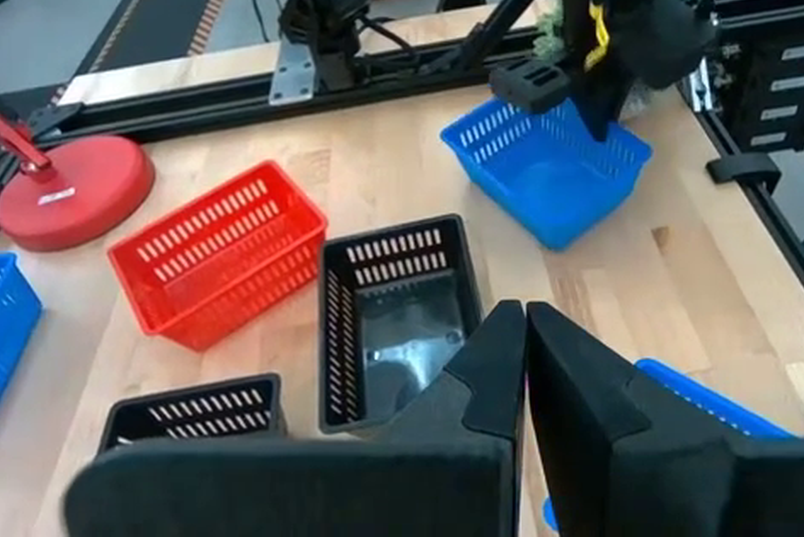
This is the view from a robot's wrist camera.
The red basket at (222, 258) sits on which side of the fingers, left or right?
Answer: left
Measure how far the blue basket at (559, 178) is from the gripper's fingertips. (in mm) Number only.
Answer: 410
How far are the fingers' ends from the black basket at (399, 304) in mm? Number only.
Answer: 339
How far does the arm still need to advance before the fingertips are even with the red basket at (222, 258) in mm? Number only.
Answer: 358
